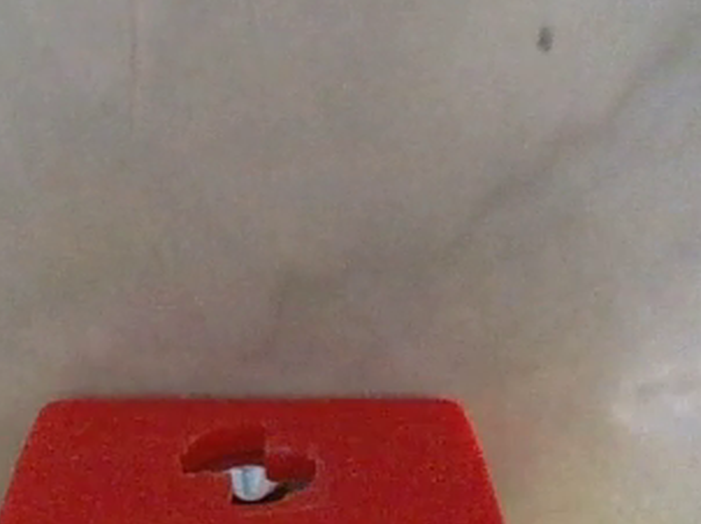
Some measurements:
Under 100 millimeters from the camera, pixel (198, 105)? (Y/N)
Y
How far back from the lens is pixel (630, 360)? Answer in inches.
3.3 inches
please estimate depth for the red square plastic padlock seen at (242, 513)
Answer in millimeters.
67 millimeters
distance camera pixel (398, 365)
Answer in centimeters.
8.3 centimeters
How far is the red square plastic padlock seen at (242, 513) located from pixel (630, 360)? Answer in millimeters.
38 millimeters
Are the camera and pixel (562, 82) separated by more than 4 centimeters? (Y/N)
Y
